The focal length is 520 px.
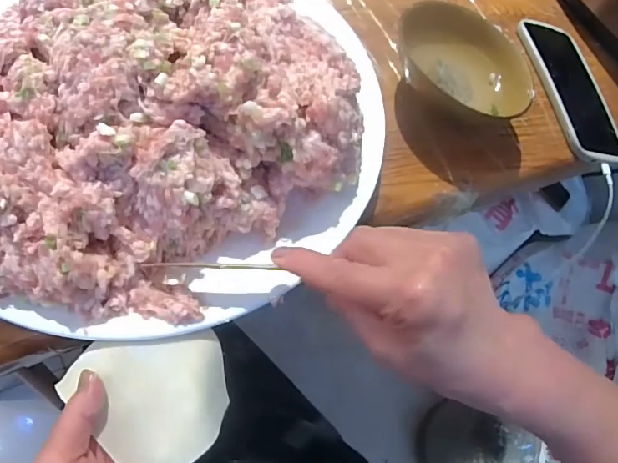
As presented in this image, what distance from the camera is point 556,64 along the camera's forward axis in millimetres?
486

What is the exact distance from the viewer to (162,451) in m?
0.25

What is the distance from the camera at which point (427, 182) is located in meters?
0.39

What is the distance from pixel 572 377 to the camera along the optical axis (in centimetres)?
24.3

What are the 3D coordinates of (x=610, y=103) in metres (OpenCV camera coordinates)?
(0.352, -0.165, 0.508)

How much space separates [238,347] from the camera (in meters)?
0.44

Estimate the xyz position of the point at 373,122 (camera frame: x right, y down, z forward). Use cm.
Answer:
(4.9, -8.0, 36.7)

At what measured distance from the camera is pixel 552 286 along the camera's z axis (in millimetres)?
912

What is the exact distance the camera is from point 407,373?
24.7cm

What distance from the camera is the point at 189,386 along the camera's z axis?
26.5cm

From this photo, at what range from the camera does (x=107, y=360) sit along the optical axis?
0.849 ft

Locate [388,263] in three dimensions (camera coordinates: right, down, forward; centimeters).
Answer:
(3.8, 1.4, 24.6)
